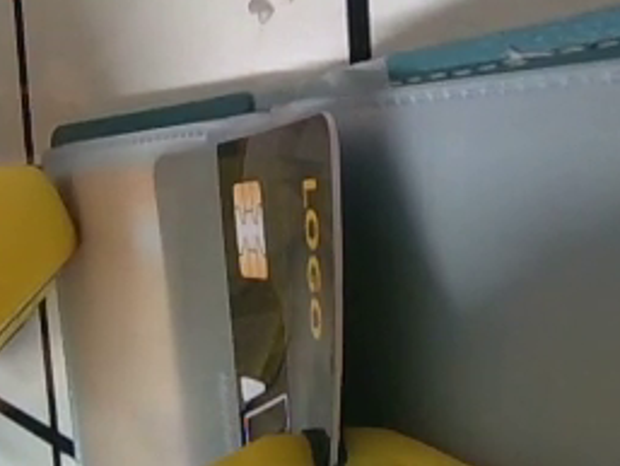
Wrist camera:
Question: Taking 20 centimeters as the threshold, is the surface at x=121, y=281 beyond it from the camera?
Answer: no

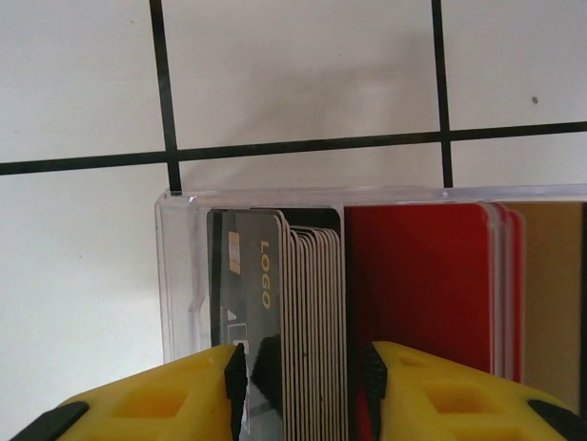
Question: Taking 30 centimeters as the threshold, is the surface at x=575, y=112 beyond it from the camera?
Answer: no

